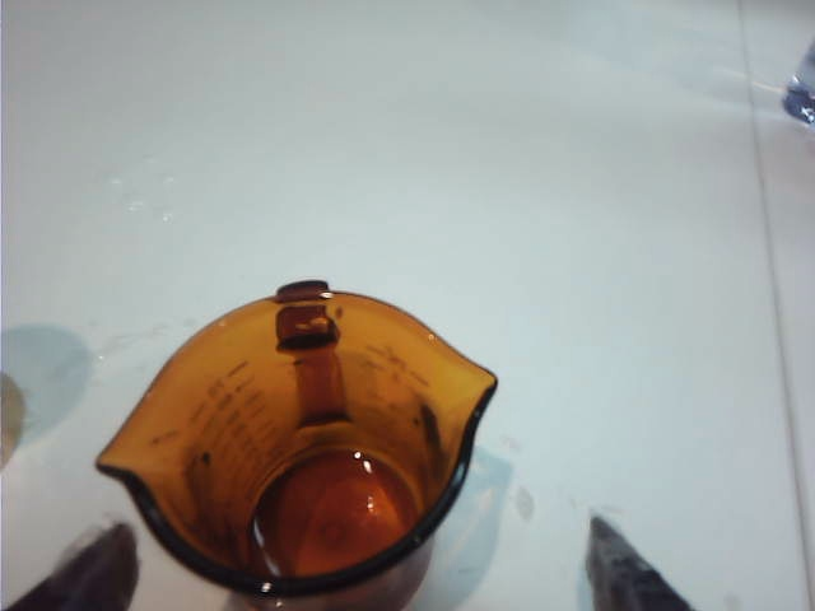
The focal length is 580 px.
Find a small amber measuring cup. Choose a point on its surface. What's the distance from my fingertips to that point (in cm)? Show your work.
Where the fingertips would meet: at (360, 529), depth ≈ 9.6 cm
Small amber measuring cup: at (304, 433), depth ≈ 15.1 cm
Forward = object depth − fingertip depth = 15.1 − 9.6 = 5.5 cm
Right of the fingertips ≈ -2.0 cm
Down from the fingertips ≈ -0.3 cm
Total distance = √(forward² + right² + down²) = √(5.5² + (-2.0)² + (-0.3)²) = 5.9 cm
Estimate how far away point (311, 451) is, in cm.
15.8
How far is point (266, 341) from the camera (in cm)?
11.9
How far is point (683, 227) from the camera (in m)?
0.228
